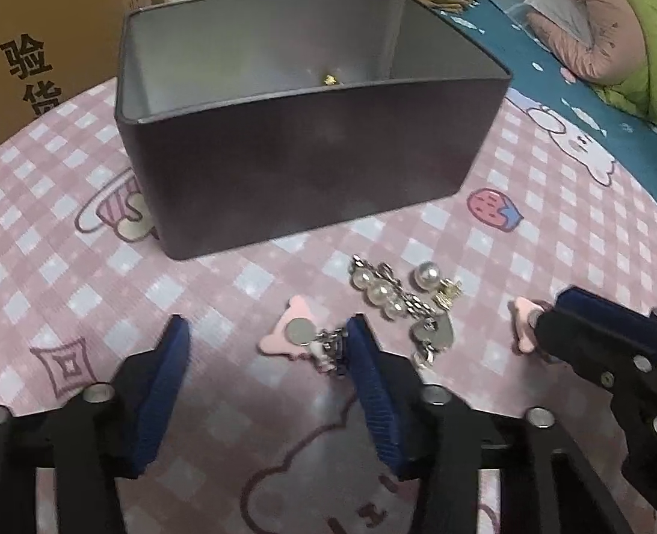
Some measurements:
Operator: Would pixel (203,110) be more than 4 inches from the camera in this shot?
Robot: no
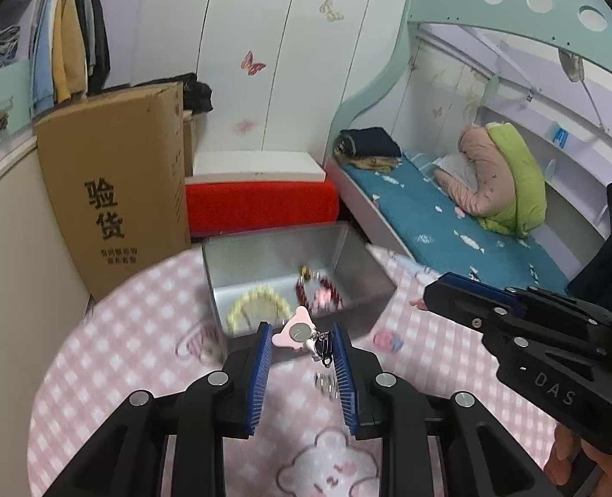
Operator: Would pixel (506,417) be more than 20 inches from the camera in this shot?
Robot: no
